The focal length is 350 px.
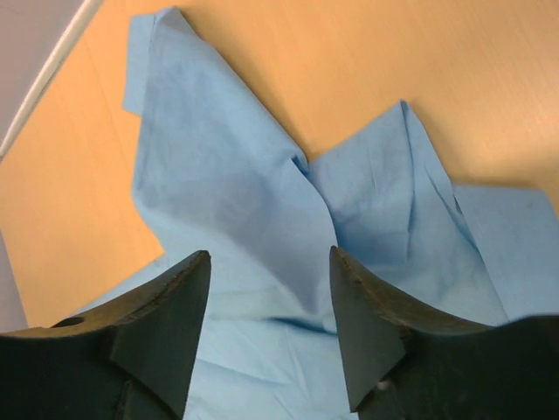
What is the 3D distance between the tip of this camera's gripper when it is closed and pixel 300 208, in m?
0.131

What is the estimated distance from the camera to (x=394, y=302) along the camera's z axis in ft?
0.285

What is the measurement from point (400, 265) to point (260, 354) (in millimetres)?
164

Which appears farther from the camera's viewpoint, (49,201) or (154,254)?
(49,201)

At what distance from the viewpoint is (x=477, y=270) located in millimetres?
218

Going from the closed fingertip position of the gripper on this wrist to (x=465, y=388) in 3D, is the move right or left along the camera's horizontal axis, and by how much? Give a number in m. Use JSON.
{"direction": "right", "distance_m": 0.030}

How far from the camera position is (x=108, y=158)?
45.3cm

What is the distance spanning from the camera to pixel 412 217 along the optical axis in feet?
0.780

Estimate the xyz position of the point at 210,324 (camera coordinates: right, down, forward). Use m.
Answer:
(-0.075, 0.117, 0.361)

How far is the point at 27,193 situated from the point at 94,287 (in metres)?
0.251

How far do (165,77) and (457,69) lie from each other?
0.785 feet

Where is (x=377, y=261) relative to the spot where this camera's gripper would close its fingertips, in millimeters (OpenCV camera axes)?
(76, 16, 104)

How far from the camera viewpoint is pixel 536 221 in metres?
0.197

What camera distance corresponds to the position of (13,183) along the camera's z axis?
0.639m

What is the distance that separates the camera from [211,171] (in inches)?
11.72

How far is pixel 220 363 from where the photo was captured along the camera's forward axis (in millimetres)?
359

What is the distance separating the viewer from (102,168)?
0.464m

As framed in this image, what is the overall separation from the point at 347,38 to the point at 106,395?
0.269m

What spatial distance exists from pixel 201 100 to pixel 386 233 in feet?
0.648

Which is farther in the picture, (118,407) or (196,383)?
(196,383)

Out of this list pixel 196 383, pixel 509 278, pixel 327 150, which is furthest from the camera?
pixel 196 383

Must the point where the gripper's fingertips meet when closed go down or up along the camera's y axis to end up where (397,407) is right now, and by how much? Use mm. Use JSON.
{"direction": "down", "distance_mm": 21}

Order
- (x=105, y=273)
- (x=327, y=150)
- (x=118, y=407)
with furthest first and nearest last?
(x=105, y=273) → (x=327, y=150) → (x=118, y=407)

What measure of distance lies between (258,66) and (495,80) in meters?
0.187

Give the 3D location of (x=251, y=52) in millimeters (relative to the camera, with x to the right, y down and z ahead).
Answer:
(-27, -145, 310)

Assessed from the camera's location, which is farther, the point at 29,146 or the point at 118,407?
the point at 29,146

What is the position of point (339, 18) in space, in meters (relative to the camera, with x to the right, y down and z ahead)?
(0.044, -0.148, 0.262)
